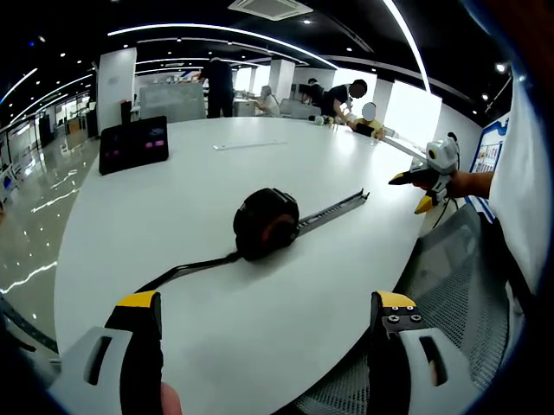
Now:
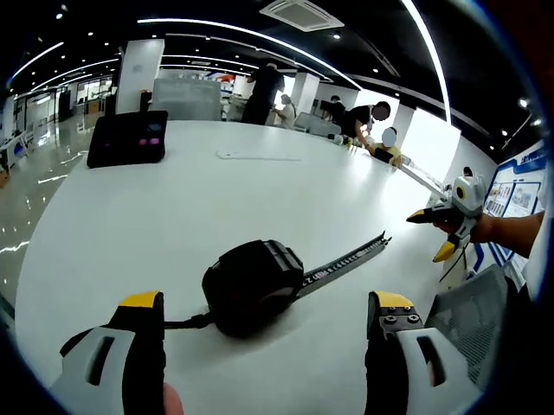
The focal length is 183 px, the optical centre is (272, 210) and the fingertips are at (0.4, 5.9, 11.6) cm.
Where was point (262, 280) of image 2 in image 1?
[271, 211]
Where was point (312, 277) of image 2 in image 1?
[307, 222]
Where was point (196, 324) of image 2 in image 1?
[231, 259]
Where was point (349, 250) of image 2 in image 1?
[333, 203]
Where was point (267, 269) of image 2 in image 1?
[273, 203]
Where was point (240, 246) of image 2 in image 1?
[255, 192]
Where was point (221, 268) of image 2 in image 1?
[246, 208]
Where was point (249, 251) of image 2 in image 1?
[261, 194]
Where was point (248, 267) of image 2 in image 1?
[263, 203]
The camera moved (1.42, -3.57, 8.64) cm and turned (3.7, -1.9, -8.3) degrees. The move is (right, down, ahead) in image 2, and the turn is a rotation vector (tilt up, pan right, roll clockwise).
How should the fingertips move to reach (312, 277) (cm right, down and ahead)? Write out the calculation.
Match in image 1: (307, 222)
Lens distortion: too large to triangulate
Depth ≈ 21.7 cm
Right of the camera ≈ 5.1 cm
Down from the camera ≈ 8.6 cm
From the fingertips = (right, down, depth) − fingertips = (5.1, 8.6, 21.7) − (0.4, 5.9, 11.6) = (4.7, 2.7, 10.1) cm
Between the fingers? no
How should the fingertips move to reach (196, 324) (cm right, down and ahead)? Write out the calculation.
Match in image 1: (231, 259)
Lens distortion: too large to triangulate
Depth ≈ 13.8 cm
Right of the camera ≈ -7.2 cm
Down from the camera ≈ 10.9 cm
From the fingertips = (right, down, depth) − fingertips = (-7.2, 10.9, 13.8) − (0.4, 5.9, 11.6) = (-7.6, 5.0, 2.2) cm
Between the fingers? no
